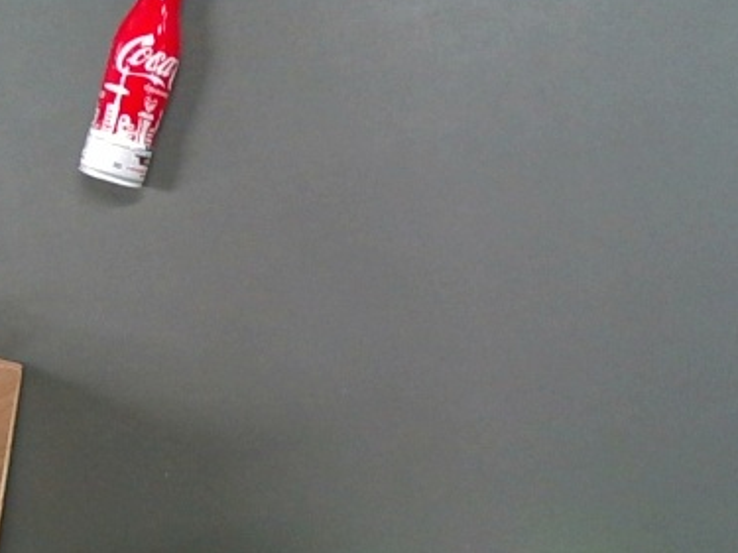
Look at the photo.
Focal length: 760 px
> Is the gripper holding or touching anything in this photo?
No gripper is visible in the photo, and nothing is seen being held.
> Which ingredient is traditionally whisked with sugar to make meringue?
Egg whites
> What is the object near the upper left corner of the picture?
A red and white Coca-Cola bottle
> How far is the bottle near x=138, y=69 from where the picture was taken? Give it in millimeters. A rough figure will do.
590
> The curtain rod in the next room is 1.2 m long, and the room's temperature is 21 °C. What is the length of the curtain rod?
The curtain rod is 1.2 m long.
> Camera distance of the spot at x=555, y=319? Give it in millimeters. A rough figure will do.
667
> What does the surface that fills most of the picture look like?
It is a plain, smooth, grey surface.
